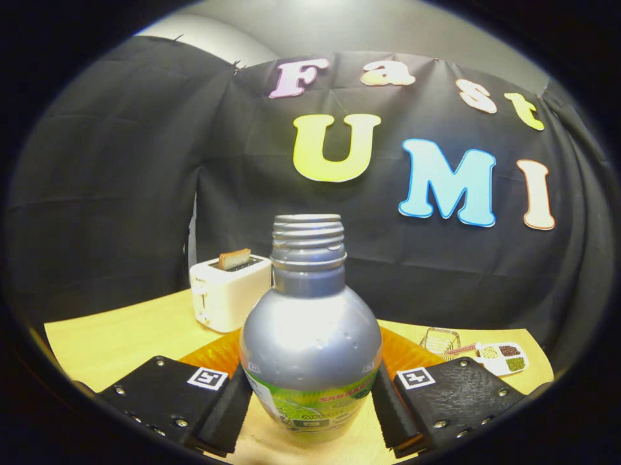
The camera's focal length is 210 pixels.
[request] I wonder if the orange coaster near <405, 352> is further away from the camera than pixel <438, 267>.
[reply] No.
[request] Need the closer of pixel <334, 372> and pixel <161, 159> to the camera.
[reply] pixel <334, 372>
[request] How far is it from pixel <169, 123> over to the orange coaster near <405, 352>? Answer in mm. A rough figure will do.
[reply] 1168
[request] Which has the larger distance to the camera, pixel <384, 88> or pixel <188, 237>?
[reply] pixel <188, 237>
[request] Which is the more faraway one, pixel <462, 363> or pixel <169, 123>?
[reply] pixel <169, 123>
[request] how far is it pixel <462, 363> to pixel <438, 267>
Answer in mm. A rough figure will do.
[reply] 600
